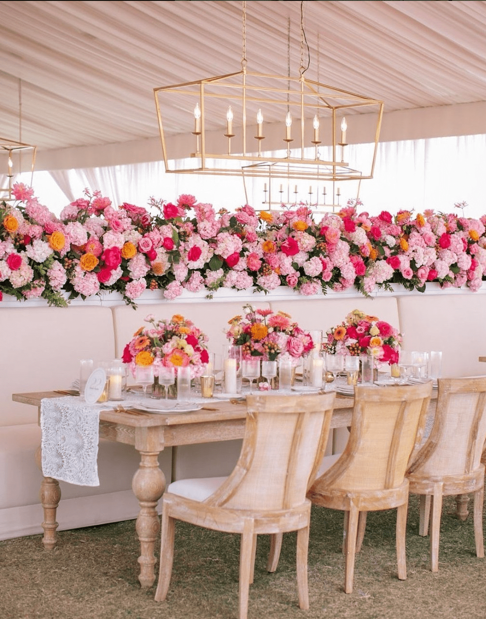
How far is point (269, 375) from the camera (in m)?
3.85
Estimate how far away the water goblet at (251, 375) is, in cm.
387.7
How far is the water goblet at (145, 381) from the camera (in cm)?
357.0
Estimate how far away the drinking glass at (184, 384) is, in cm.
358.4
